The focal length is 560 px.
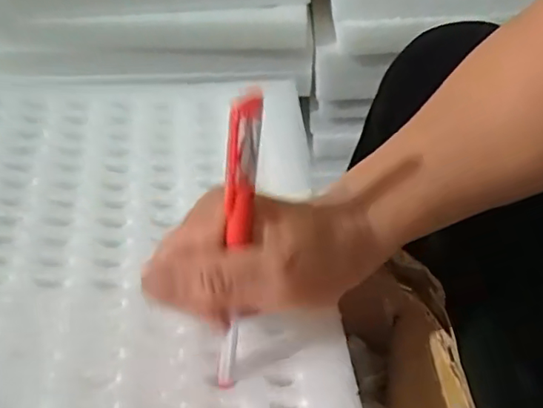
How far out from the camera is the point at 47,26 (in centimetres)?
53.1

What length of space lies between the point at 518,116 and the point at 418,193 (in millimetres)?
73

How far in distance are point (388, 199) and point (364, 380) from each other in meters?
0.243

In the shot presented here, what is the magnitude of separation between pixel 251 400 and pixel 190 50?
381 millimetres

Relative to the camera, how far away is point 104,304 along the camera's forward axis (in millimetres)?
295

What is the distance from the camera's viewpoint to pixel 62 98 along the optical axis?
0.392 metres

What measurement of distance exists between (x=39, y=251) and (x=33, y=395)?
8.8 centimetres

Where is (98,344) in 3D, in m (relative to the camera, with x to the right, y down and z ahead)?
(-0.086, 0.070, 0.276)

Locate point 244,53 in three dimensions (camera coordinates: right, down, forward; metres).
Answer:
(-0.027, -0.149, 0.552)

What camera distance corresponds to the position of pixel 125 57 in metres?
0.555

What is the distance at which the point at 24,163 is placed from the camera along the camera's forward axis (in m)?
0.355

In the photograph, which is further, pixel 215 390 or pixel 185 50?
pixel 185 50

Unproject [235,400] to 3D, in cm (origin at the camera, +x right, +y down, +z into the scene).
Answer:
(-1.7, 9.4, 26.6)

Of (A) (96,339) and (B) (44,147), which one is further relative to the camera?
(B) (44,147)

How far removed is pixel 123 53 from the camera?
0.553 meters

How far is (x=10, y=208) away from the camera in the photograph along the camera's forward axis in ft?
1.073

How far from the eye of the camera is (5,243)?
310mm

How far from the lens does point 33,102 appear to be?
38.9 centimetres

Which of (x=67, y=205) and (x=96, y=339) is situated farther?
(x=67, y=205)

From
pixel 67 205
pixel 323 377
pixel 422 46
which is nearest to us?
pixel 323 377

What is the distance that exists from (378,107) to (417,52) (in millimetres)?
57

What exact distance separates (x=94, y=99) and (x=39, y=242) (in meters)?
0.125

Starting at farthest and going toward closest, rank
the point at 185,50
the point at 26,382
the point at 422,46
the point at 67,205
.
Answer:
1. the point at 185,50
2. the point at 422,46
3. the point at 67,205
4. the point at 26,382
